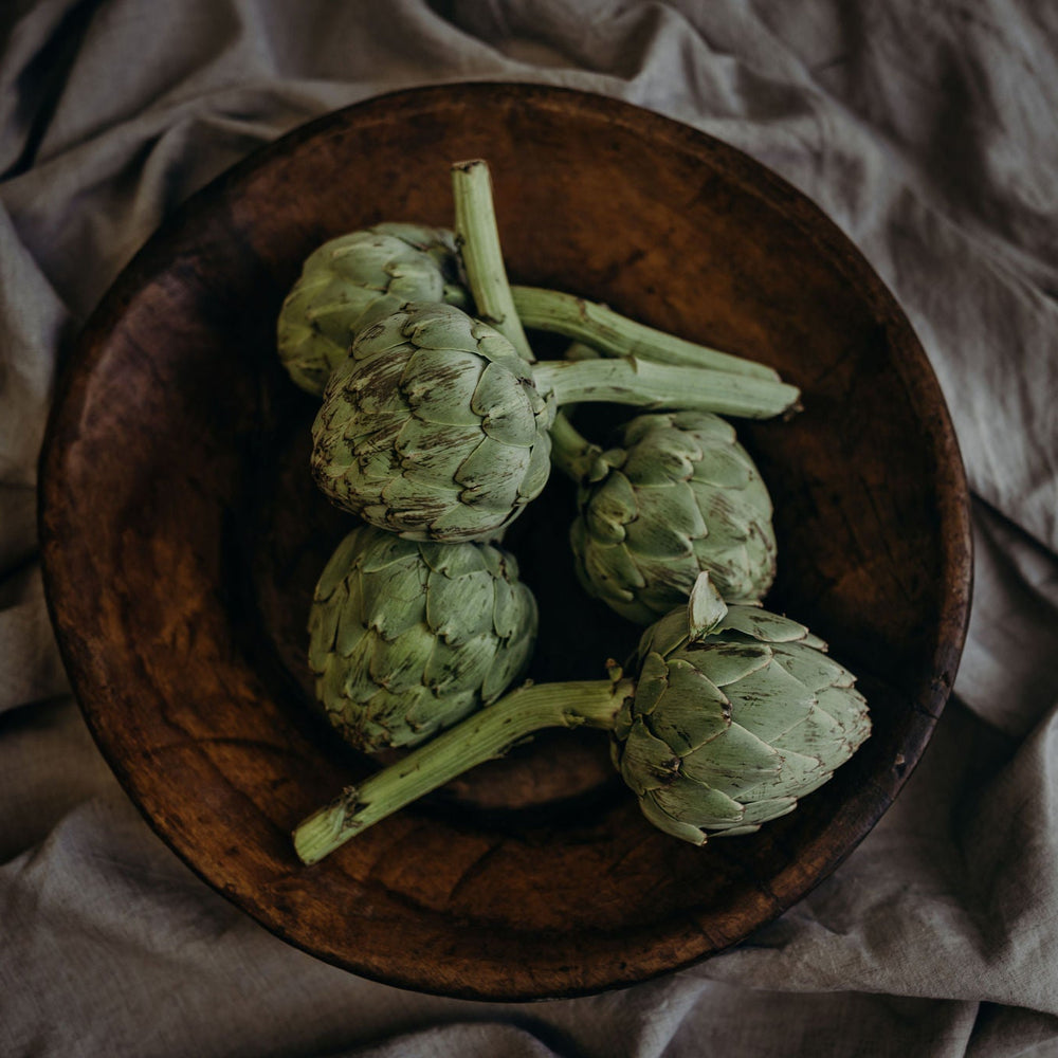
To grasp the artichoke at column 667, row 726, what opening width is needed?
A) 3.1 in B) 1.6 in C) 0.8 in D) 0.4 in
A
At what distance from the camera does the artichoke at column 667, row 726 appear?
A) 11.2 in B) 3.4 in C) 6.2 in D) 20.3 in
D
What would a ruler say the thick green stalk at column 459, row 756 is, lengthwise?
A) 10.9 in B) 5.6 in
B
